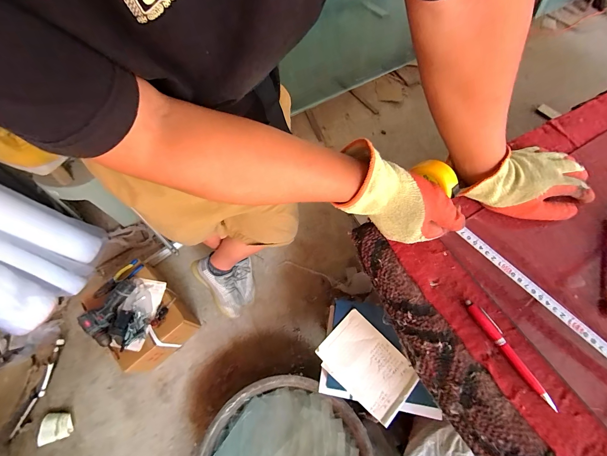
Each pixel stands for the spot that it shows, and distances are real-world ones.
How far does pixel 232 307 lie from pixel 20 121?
987mm

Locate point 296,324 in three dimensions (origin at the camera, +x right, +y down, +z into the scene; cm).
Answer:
(-3.2, 41.0, 115.6)

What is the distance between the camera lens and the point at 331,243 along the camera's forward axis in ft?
4.285

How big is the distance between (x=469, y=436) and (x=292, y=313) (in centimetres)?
88.0

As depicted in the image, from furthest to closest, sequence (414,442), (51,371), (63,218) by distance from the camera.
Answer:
(63,218), (51,371), (414,442)

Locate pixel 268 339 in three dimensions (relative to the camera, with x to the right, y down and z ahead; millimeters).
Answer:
(-145, 467, 1137)

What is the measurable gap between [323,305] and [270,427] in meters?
0.470

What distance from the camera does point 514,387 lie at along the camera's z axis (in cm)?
32.7

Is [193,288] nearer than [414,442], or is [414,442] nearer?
[414,442]

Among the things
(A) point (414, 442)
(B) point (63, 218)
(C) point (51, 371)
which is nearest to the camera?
(A) point (414, 442)

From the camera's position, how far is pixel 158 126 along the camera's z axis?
0.764 feet

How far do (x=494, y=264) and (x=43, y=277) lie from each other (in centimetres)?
150.6

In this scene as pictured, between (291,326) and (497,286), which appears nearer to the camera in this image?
(497,286)

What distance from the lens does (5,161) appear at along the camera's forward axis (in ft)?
2.899

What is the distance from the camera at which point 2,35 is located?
149mm

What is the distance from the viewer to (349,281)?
1.227 meters

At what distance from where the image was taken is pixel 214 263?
984mm

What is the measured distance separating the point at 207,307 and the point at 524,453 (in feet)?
3.644

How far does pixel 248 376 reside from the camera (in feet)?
3.561

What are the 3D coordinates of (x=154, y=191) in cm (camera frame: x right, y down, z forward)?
(-28.4, -7.0, 51.5)

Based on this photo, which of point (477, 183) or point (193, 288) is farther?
point (193, 288)

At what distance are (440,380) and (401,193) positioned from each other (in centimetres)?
24.8

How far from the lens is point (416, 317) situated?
1.193 feet
